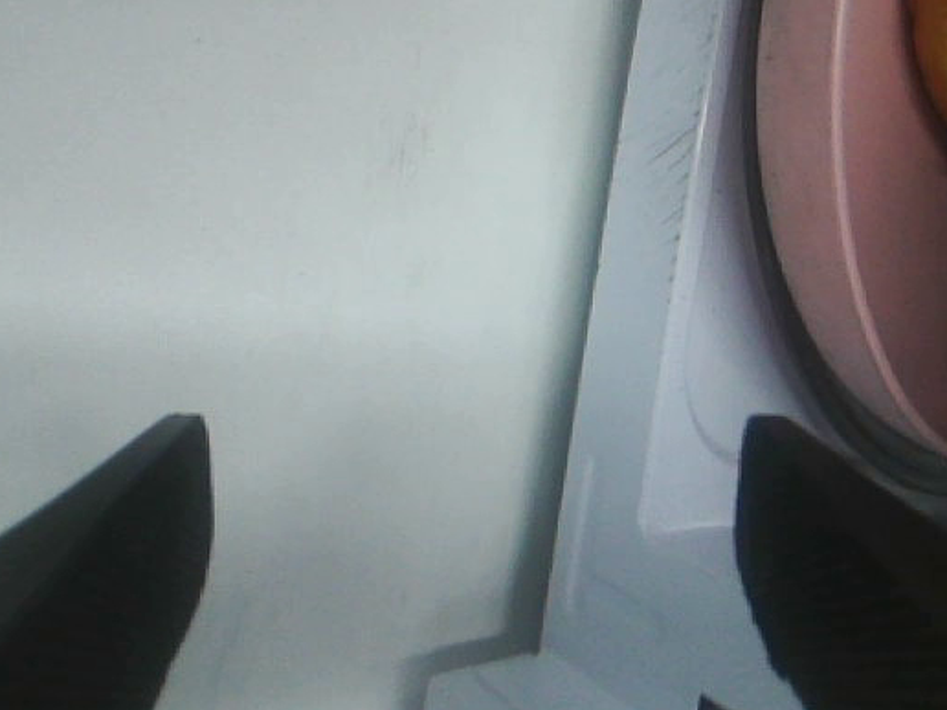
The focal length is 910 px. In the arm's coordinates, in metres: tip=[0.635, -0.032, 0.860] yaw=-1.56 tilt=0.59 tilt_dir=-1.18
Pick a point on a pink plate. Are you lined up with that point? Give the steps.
Pink plate: pixel (925, 265)
Spot straight below the gripper: (226, 318)
Gap right in the image ≈ 0.186 m
Gap up in the image ≈ 0.003 m
Image right, in the arm's axes = (cos(yaw), sin(yaw)) = (cos(-1.56), sin(-1.56)) = (0.011, -1.000)
Image up, in the arm's axes = (-sin(yaw), cos(yaw)) = (1.000, 0.011)
Move = gap right × image right + gap up × image up = 0.186 × (0.011, -1.000) + 0.003 × (1.000, 0.011) = (0.005, -0.186) m
New position = tip + move = (0.635, -0.032) + (0.005, -0.186) = (0.640, -0.218) m
Distance to move = √(0.005² + (-0.186)²) = 0.186 m
Lined up (within 0.02 m)? 0.186 ≥ 0.02, so no
